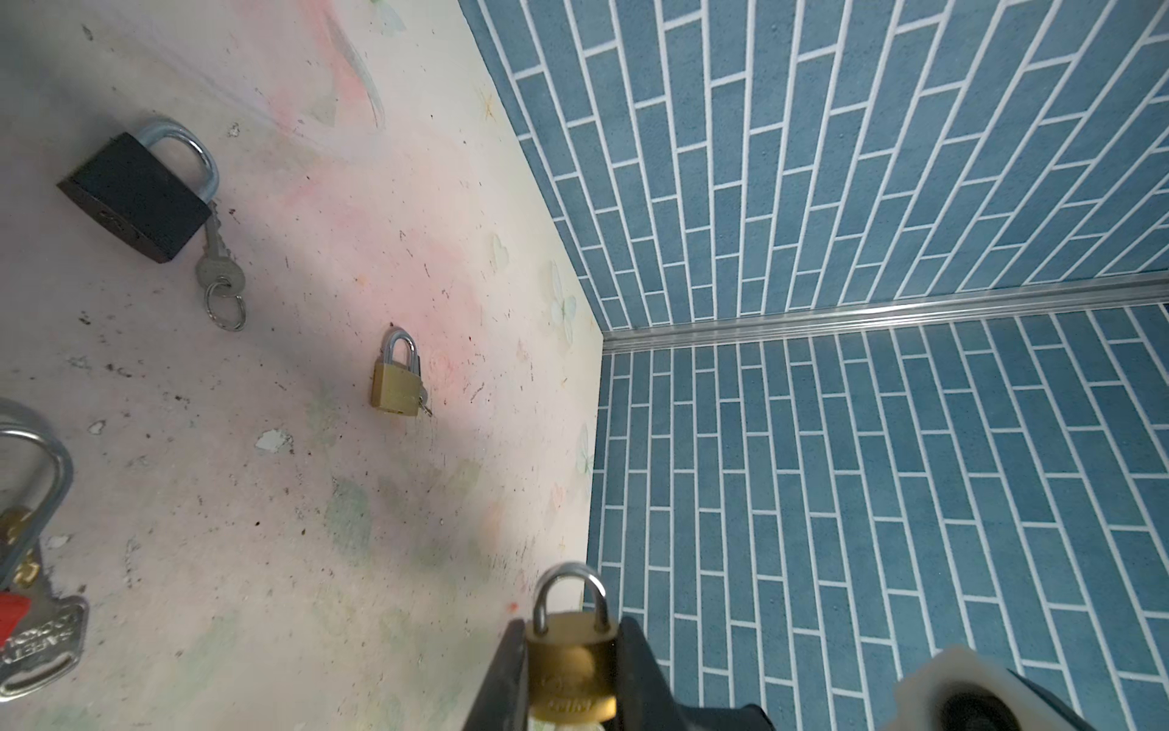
Prompt: If I tell someone to run a cable straight from the camera to one object, which needs less cable, the small padlock @ (399, 394) or the black padlock @ (123, 186)?
Response: The black padlock

Prompt: Suppose the lens is sharp at the distance of the small padlock @ (399, 394). Is the key @ (217, 265) blurry from being behind the focus or in front of the focus?
Response: In front of the focus

Prompt: A hand reaching in from which edge of the photo is less likely to knock the black padlock @ (123, 186), left or right?
Response: Right

Prompt: If the black padlock @ (123, 186) rolls and bumps the brass padlock @ (574, 638), does the brass padlock @ (574, 638) get pushed left or right as the camera sees it?
Response: Right

Prompt: Which way in the image would the key @ (217, 265) need to slide to cover the brass padlock @ (574, 638), right or left?
Response: Right

